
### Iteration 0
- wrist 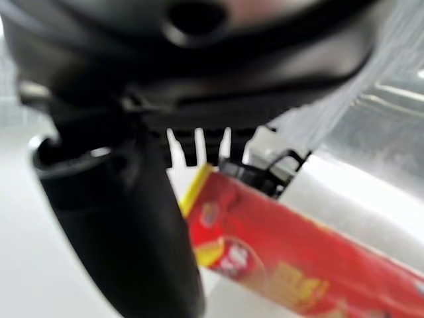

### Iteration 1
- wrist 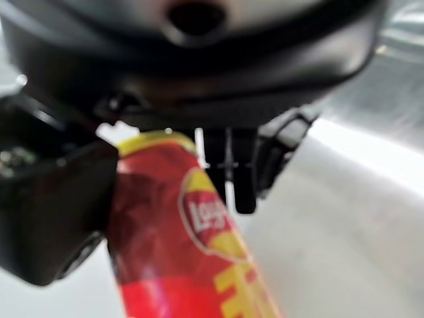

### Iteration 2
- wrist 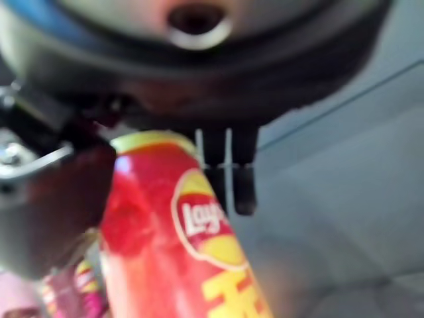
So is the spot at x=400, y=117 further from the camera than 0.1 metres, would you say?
Yes.

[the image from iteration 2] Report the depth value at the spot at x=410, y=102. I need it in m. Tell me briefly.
0.213 metres or so.

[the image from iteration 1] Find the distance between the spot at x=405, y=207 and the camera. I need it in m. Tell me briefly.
Roughly 0.203 metres from the viewpoint.

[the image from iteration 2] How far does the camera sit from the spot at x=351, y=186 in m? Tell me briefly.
Somewhere near 0.251 metres.

